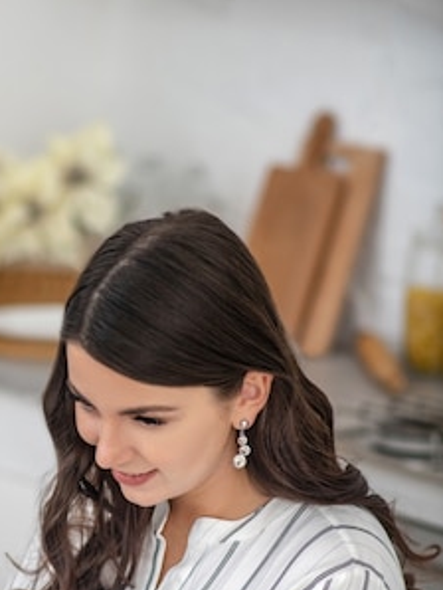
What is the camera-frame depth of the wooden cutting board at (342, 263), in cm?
380.9
